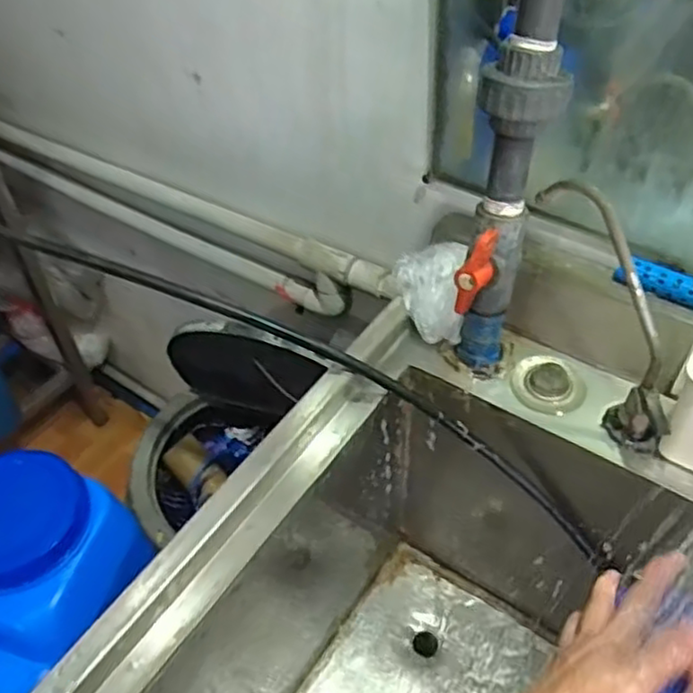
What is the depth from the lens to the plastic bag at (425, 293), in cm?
71.0
